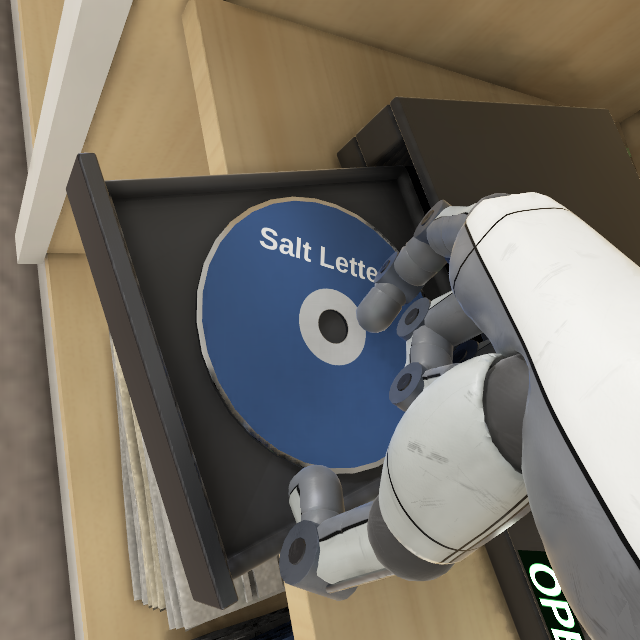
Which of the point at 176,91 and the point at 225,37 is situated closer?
the point at 225,37

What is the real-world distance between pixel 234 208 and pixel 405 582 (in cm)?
17.9

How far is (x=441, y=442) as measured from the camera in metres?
0.100

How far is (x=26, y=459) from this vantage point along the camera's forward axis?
1.860 feet

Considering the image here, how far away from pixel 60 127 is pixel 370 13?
207 mm

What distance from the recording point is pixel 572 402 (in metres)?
0.080

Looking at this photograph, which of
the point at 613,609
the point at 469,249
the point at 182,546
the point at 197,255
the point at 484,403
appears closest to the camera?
the point at 613,609

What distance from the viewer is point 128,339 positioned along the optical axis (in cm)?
17.0

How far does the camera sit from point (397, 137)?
0.858ft

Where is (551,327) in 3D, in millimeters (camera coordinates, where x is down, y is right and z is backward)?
(1, 39, -92)

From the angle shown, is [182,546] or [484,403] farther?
[182,546]

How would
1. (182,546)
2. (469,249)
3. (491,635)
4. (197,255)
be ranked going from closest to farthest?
(469,249) < (182,546) < (197,255) < (491,635)

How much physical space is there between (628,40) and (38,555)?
69.0 cm

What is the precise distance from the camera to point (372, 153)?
0.906 ft

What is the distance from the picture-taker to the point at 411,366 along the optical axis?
0.542ft

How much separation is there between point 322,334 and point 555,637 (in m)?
0.177

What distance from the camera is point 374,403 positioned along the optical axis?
228 mm

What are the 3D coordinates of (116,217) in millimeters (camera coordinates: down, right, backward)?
(-36, -71, -189)

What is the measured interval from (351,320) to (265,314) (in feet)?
0.137

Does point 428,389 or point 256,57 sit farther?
point 256,57

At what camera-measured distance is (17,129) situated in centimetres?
66.4

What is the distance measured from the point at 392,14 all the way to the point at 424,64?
5.7 centimetres

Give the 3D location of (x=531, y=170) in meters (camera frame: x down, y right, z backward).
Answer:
(-0.084, 0.118, -0.304)
